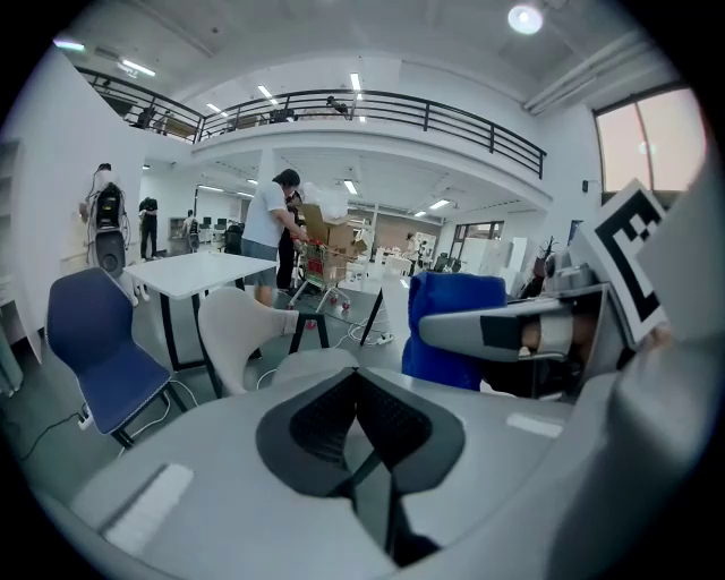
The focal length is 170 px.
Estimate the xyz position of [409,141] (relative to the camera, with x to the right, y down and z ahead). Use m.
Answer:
(0.805, -2.362, 2.154)

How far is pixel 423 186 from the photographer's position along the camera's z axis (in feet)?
13.202

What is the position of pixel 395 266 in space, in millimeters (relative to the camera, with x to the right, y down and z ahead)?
(1136, -693, 5150)

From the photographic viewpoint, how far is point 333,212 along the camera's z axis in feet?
4.637

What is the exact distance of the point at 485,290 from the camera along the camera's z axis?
117 mm

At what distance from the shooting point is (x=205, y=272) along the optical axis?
66.5 cm

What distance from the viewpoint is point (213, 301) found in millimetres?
395

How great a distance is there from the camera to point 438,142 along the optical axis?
2.047 meters

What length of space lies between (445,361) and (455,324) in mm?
38

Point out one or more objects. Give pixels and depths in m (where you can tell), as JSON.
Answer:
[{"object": "cart", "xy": [323, 266]}, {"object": "cloth", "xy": [442, 292], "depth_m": 0.134}, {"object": "white table", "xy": [198, 269]}, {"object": "blue chair", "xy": [96, 340]}]

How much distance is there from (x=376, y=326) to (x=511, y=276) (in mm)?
2968

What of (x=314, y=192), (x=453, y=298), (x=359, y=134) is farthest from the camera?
(x=359, y=134)

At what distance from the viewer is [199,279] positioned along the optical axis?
57.8 centimetres

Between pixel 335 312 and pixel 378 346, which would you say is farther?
pixel 335 312

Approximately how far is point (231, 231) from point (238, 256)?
3.807m

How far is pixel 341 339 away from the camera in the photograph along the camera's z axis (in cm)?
165.2

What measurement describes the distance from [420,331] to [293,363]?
0.710 meters

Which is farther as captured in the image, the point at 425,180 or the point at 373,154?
the point at 425,180
